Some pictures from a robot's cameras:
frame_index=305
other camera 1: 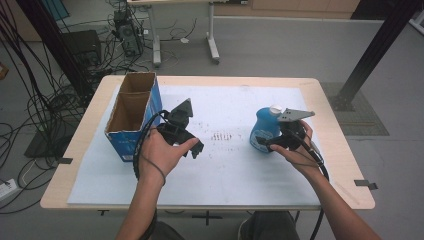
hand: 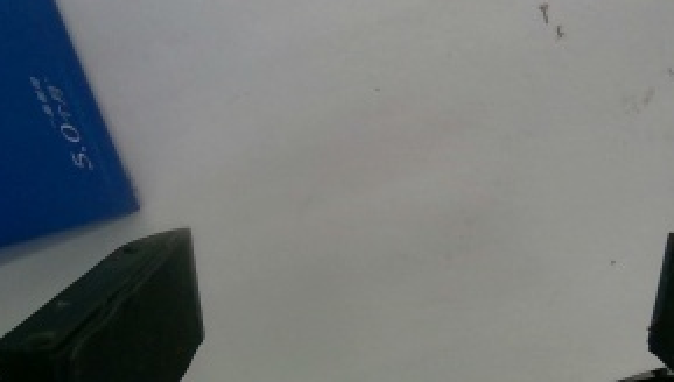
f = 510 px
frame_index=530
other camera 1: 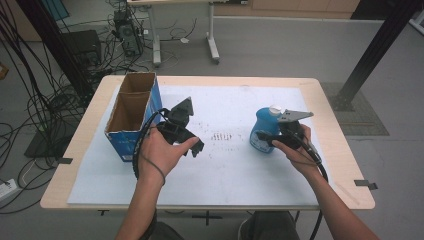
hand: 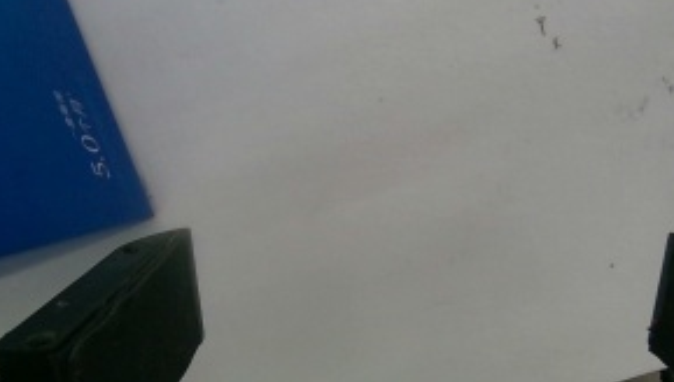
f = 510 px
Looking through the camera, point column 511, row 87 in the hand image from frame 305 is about 20.6 cm away.
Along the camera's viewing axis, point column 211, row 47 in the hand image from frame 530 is 22.2 cm out.
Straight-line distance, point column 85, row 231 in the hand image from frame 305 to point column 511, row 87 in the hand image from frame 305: 19.0 cm.
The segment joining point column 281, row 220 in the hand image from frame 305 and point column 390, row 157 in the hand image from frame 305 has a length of 5.3 cm.
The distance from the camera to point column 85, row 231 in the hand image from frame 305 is 22.3 cm.
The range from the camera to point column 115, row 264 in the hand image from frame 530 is 8.5 cm.
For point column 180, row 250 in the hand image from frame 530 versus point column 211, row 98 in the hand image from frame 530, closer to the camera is point column 180, row 250 in the hand image from frame 530.
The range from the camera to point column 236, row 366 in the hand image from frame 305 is 22.5 cm.
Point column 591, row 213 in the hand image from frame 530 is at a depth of 21.4 cm.
